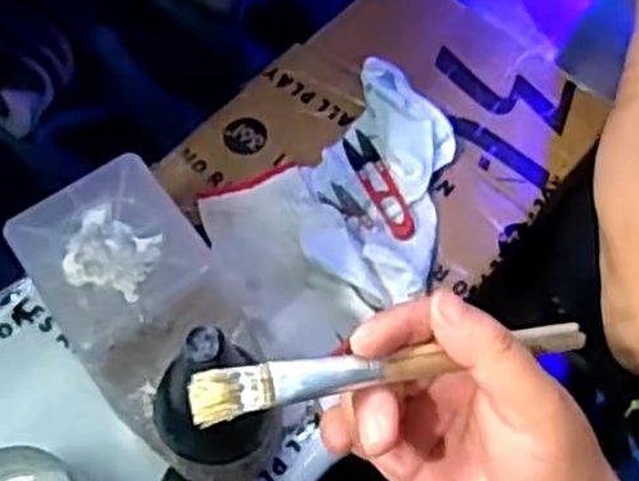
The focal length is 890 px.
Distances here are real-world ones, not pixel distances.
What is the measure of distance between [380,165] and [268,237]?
10.4 cm

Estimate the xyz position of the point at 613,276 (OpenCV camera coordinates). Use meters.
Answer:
(0.176, 0.022, 0.518)

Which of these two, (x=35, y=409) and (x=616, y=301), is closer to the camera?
(x=616, y=301)

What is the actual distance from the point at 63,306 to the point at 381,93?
290 mm

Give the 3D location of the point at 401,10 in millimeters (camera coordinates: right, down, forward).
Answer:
(71, -200, 767)

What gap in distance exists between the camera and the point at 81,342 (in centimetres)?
51.5

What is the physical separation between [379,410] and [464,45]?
50.7 centimetres

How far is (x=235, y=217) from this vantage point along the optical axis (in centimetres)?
66.0

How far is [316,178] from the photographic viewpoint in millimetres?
677

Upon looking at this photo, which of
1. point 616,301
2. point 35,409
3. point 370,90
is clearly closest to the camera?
point 616,301

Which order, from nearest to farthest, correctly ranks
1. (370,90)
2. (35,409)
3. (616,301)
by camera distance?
(616,301) → (35,409) → (370,90)

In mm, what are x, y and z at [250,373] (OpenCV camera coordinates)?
(-23, 44, 294)

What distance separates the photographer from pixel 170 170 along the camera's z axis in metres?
0.690

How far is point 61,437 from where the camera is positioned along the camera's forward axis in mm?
589

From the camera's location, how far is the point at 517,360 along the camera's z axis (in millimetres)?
307

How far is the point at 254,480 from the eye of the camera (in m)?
0.574

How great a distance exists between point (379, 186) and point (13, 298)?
274mm

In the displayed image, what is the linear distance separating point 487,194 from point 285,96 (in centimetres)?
18.2

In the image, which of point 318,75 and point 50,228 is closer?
point 50,228

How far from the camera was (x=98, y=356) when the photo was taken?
513 mm

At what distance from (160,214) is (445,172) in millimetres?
238

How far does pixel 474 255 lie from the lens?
65.7 cm
